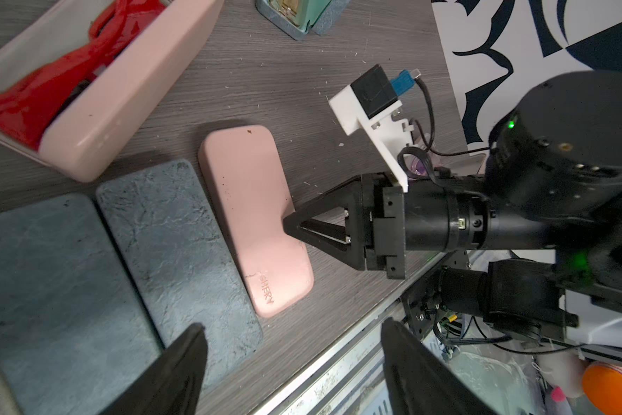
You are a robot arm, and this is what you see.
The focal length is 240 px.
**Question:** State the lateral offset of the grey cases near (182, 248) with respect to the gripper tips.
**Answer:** About 8.0 cm left.

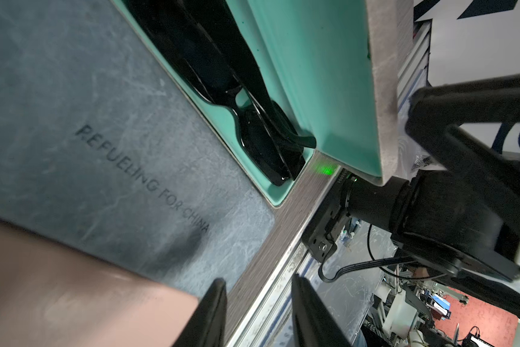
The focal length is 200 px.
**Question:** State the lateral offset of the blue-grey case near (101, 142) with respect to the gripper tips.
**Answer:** About 5.1 cm left.

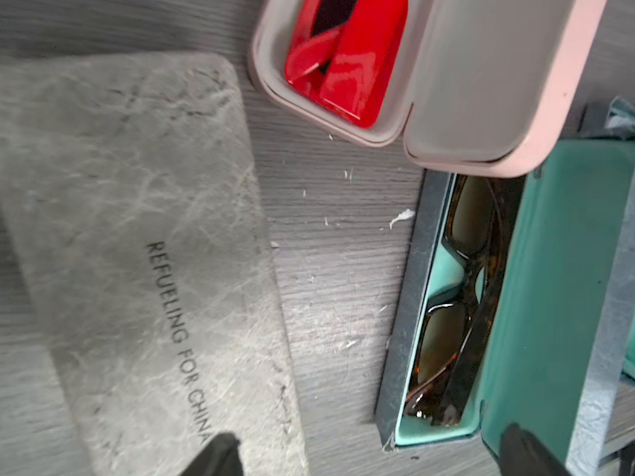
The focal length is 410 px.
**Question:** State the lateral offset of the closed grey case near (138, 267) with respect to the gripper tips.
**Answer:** About 6.4 cm left.

